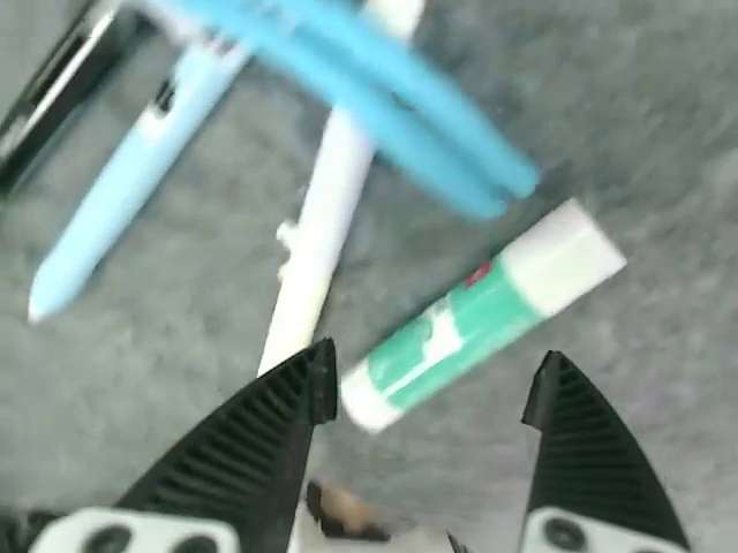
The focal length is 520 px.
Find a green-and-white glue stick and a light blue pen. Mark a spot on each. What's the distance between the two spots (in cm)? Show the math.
Green-and-white glue stick: at (565, 256), depth ≈ 12.6 cm
Light blue pen: at (205, 69), depth ≈ 11.1 cm
Offset in the image plane ≈ 9.1 cm
Depth offset = 12.6 − 11.1 = 1.5 cm
Distance = √(offset in the image plane² + depth offset²) = √(9.1² + 1.5²) = 9.2 cm
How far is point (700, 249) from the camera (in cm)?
13.5
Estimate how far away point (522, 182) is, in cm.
11.6
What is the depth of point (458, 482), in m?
0.194
